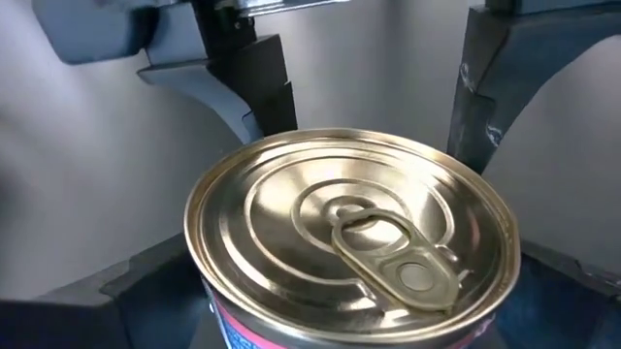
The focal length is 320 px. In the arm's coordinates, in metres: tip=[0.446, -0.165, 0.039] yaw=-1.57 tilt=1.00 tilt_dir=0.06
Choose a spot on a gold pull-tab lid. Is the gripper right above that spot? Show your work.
Gold pull-tab lid: pixel (350, 241)
Where the gripper would land: (342, 232)
Gap right in the picture ≈ 0.002 m
Gap up in the picture ≈ -0.015 m
Picture right, in the arm's axes = (cos(yaw), sin(yaw)) = (cos(-1.57), sin(-1.57)) = (0.001, -1.000)
Picture up, in the arm's axes = (-sin(yaw), cos(yaw)) = (1.000, 0.001)
Move = gap right × picture right + gap up × picture up = 0.002 × (0.001, -1.000) + (-0.015) × (1.000, 0.001) = (-0.015, -0.002) m
Goal = tip + move = (0.446, -0.165) + (-0.015, -0.002) = (0.431, -0.167) m
Distance to move = √((-0.015)² + (-0.002)²) = 0.015 m
Lined up (within 0.02 m)? 0.015 < 0.02, so yes
